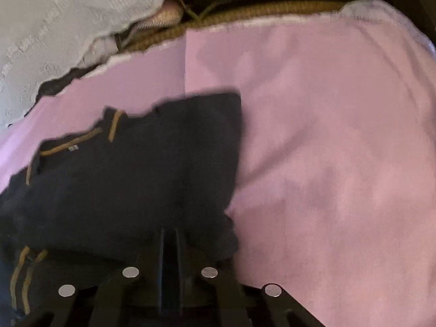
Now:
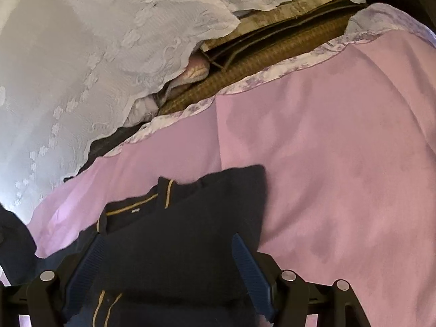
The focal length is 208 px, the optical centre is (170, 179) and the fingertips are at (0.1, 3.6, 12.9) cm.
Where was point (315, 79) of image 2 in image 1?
[304, 34]
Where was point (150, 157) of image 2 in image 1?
[99, 92]
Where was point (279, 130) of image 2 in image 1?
[259, 67]
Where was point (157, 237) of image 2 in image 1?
[93, 174]
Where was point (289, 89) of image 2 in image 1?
[274, 37]
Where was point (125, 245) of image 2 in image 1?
[55, 186]
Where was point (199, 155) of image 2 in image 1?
[159, 88]
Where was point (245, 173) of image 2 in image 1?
[215, 100]
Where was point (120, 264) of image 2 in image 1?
[47, 211]
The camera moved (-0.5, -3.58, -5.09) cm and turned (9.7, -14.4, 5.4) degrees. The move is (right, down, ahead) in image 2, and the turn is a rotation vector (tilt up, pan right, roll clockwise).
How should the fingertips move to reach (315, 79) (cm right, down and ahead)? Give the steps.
Same point in image 1: (304, 34)
Lens distortion: large, but it mostly cancels out here
Without the rotation = (304, 34) rotated by (-9.7, 14.4, -5.4) degrees = (356, 43)
Disparity in x = 356 - 315 = 41 px
Pixels from centre = 356 - 170 = 186 px
Depth = (focal length * move right - pixels from centre * move ahead) / disparity = (208 * (-0.5) - 186 * (-5.09)) / 41 = (-104 - (-946.74)) / 41 = 842.74 / 41 = 20.6 cm
Right of the camera ≈ 19.9 cm
Down from the camera ≈ -13.6 cm
From the fingertips = (right, down, depth) - fingertips = (19.9, -13.6, 20.6) - (0.1, 3.6, 12.9) = (19.8, -17.2, 7.7) cm
If I closed now, would that point be between the fingertips? no
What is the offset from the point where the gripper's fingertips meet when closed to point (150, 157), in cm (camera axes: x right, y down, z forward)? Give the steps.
Same point in image 1: (99, 92)
Lens distortion: too large to triangulate
Depth by eye ≈ 36.9 cm
Right of the camera = (x - centre x) * depth / focal length = (150 - 170) * 36.9 / 208 = -3.5 cm
Down from the camera = (y - centre y) * depth / focal length = (157 - 179) * 36.9 / 208 = -3.9 cm
From the fingertips = (right, down, depth) - fingertips = (-3.5, -3.9, 36.9) - (0.1, 3.6, 12.9) = (-3.6, -7.5, 24.0) cm
If I closed now, would that point be between the fingertips? no
